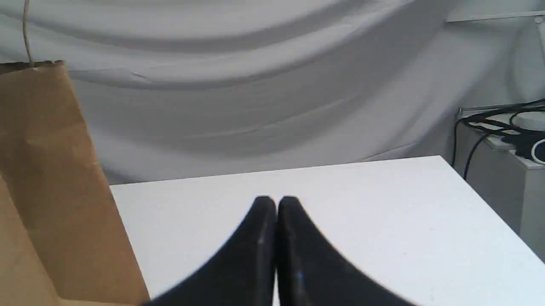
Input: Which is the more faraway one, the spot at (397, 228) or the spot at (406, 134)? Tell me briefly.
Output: The farther one is the spot at (406, 134).
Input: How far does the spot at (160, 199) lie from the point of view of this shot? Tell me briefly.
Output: About 24.6in.
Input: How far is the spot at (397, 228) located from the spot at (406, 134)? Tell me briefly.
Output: 27.8in
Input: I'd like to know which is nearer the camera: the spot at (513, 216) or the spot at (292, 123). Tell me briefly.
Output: That's the spot at (513, 216).
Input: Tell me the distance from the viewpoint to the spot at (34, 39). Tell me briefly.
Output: About 39.0in.
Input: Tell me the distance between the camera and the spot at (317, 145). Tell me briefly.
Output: The spot at (317, 145) sits about 44.4in away.
